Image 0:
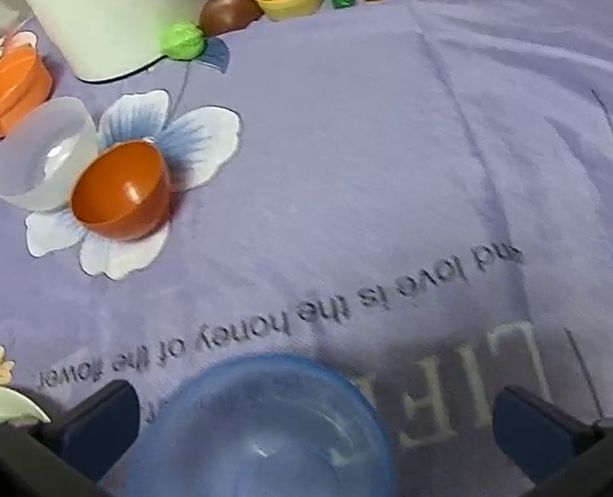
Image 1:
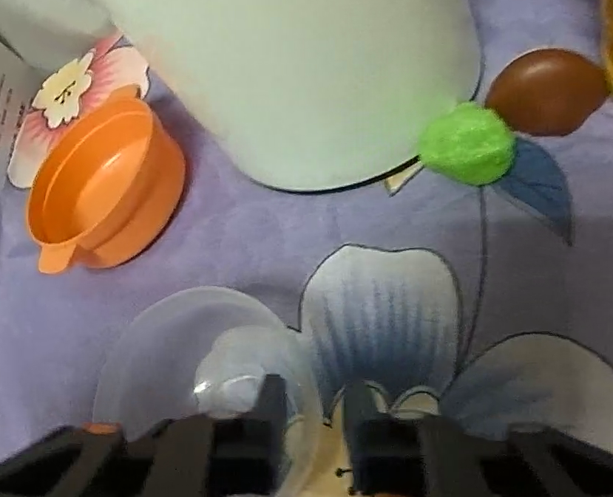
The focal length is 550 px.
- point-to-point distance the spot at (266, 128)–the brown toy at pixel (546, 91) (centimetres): 11.7
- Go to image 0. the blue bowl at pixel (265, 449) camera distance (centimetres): 24.2
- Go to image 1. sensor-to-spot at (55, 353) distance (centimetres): 27.1
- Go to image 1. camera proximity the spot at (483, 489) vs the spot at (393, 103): spot at (483, 489)
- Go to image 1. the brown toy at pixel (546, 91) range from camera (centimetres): 20.5
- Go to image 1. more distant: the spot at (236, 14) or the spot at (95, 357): spot at (95, 357)
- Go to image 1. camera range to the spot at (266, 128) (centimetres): 22.5
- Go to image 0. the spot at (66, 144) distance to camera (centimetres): 41.6
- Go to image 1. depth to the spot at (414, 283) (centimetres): 21.2
